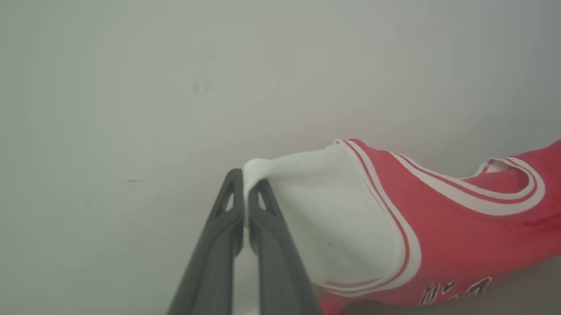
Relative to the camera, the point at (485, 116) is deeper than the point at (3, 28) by 20.2cm.
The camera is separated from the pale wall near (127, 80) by 25.8cm.
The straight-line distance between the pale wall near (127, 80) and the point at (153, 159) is 9.4cm.
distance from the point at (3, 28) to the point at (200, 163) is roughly 23.2cm
